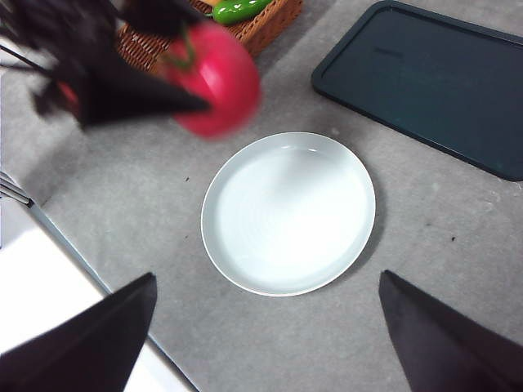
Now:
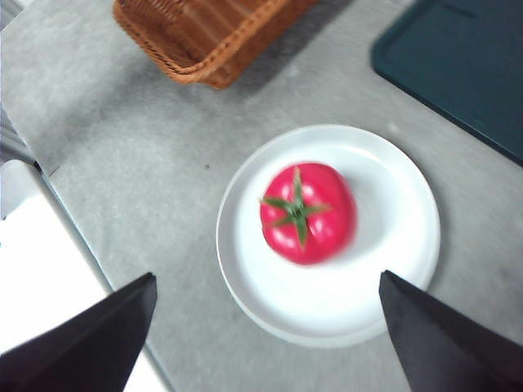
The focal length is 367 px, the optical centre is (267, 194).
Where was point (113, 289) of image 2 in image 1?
[111, 291]
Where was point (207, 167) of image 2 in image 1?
[187, 179]
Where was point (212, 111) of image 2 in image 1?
[187, 135]
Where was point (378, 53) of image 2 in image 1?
[316, 78]
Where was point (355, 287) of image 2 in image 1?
[319, 252]
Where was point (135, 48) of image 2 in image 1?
hidden
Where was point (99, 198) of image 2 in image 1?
[91, 217]
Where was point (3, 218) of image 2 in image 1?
[1, 247]
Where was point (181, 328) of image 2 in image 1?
[176, 312]
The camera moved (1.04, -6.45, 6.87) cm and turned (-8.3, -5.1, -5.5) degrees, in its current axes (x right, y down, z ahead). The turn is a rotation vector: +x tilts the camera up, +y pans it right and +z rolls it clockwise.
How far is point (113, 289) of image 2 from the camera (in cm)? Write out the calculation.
Match in image 1: (111, 291)
Lens distortion: small
With the camera's turn undone = (111, 291) rotated by (8.3, 5.1, 5.5) degrees = (146, 221)
Disparity in y = 221 - 289 = -68 px
Pixels from centre = 221 - 194 = 27 px
Depth = (focal length * move down - pixels from centre * move ahead) / disparity = (367 * (-6.45) - 27 * 6.87) / (-68) = (-2367.15 - 185.49) / (-68) = -2552.64 / (-68) = 37.5 cm
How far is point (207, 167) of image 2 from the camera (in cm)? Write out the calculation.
Match in image 1: (187, 179)
Lens distortion: small
With the camera's turn undone = (187, 179) rotated by (8.3, 5.1, 5.5) degrees = (224, 120)
Disparity in y = 120 - 167 = -47 px
Pixels from centre = 120 - 194 = -74 px
Depth = (focal length * move down - pixels from centre * move ahead) / disparity = (367 * (-6.45) - (-74) * 6.87) / (-47) = (-2367.15 - (-508.38)) / (-47) = -1858.77 / (-47) = 39.5 cm
